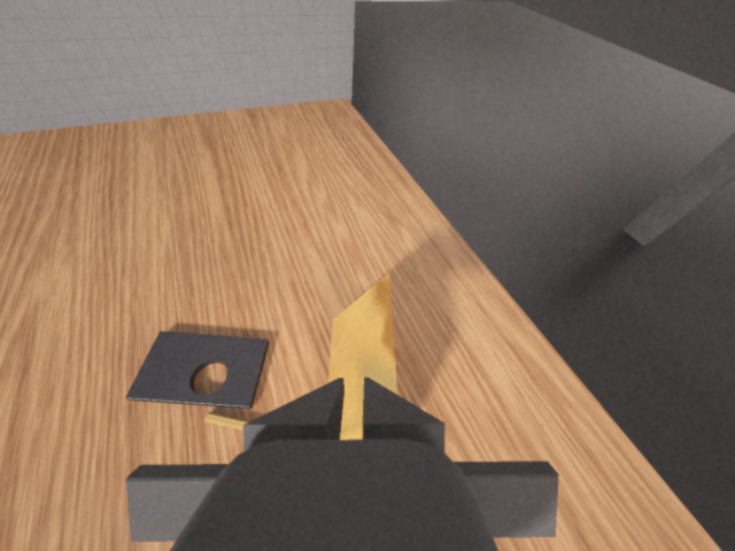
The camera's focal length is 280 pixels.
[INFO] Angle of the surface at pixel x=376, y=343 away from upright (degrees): 28 deg
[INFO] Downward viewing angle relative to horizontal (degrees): 54 deg
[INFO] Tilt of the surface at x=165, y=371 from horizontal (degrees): 0 deg
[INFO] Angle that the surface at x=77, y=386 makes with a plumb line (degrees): 90 deg
